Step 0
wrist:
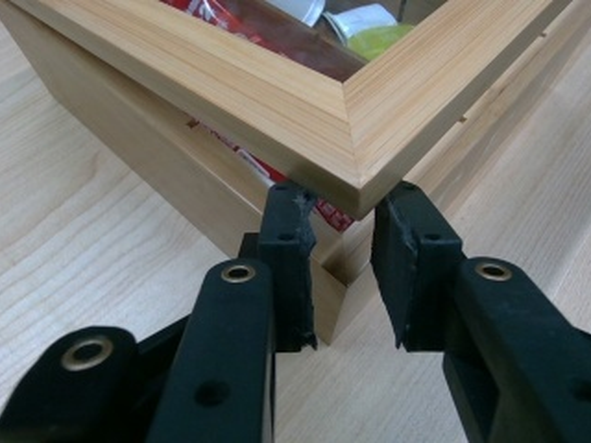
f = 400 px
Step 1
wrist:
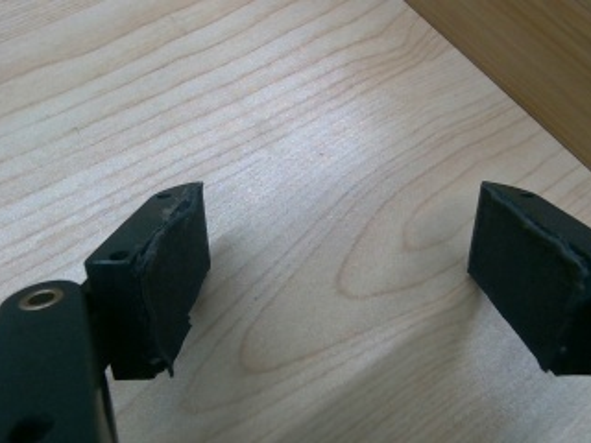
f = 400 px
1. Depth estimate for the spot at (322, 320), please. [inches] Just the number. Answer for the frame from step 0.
6.1
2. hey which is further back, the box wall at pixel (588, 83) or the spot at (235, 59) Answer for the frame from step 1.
spot at (235, 59)
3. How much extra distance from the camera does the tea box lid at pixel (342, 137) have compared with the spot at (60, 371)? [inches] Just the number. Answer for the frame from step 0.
1.3
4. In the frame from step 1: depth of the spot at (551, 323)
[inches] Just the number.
2.7
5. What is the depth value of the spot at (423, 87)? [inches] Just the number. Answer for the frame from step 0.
3.9
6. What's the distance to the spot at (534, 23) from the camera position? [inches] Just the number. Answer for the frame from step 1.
4.1
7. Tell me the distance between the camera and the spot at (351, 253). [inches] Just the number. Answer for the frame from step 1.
4.1
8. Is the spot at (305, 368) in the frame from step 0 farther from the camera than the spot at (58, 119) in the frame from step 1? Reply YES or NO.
YES
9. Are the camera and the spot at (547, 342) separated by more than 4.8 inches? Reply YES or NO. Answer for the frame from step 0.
NO
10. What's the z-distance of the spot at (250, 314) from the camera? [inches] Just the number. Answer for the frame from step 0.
2.6
